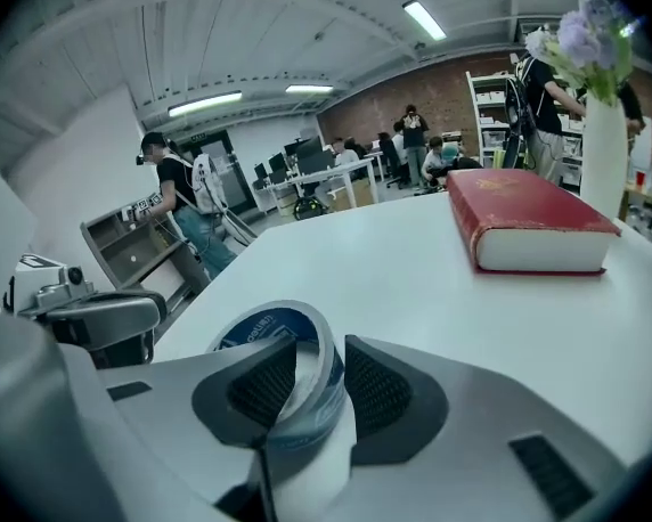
In camera coordinates, pixel <422, 130> has a depth of two hundred twenty-two centimetres.
Of pixel <371, 230> and pixel <246, 250>, the one with the larger depth is pixel <246, 250>.
Of pixel <310, 164> and pixel <231, 106>, nearest the camera position is pixel <310, 164>.
